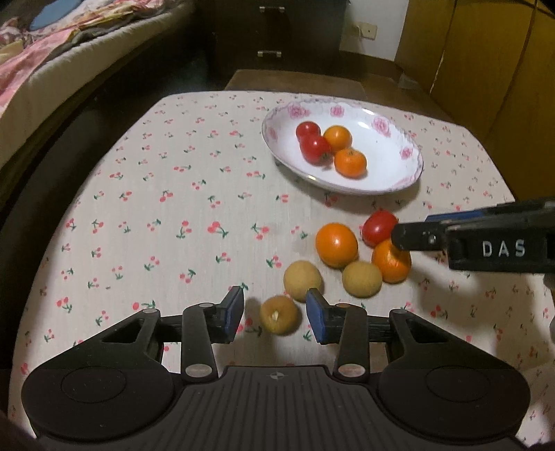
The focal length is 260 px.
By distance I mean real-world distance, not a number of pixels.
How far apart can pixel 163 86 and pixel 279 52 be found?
53.7cm

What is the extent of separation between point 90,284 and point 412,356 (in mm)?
232

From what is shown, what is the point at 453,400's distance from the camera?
4.1 centimetres

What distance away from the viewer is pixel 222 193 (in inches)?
9.73

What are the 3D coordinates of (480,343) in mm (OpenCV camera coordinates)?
(187, 100, 167)

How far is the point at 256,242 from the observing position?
0.219 m

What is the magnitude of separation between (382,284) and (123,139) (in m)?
0.365

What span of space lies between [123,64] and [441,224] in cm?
54.7

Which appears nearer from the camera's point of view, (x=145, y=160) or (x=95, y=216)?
(x=95, y=216)

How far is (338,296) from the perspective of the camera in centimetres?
19.5

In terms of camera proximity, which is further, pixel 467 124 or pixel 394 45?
pixel 394 45

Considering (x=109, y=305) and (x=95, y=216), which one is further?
(x=95, y=216)

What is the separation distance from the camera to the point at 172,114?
0.345 m

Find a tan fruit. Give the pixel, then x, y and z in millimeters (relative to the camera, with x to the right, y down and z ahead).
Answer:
[278, 314], at (1, 52, 163)

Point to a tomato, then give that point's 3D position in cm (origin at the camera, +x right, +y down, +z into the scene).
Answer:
[378,227], at (8.7, -0.6, 21.0)

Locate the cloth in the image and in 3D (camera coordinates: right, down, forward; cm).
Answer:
(167,208), at (-10.5, -2.5, 23.2)

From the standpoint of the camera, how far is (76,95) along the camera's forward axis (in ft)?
0.813

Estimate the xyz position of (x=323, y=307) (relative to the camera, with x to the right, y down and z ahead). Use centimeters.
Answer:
(2.1, 3.3, 11.5)

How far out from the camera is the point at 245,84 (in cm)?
44.1

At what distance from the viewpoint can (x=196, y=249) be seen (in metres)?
0.211

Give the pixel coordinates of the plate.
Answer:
(399, 180)
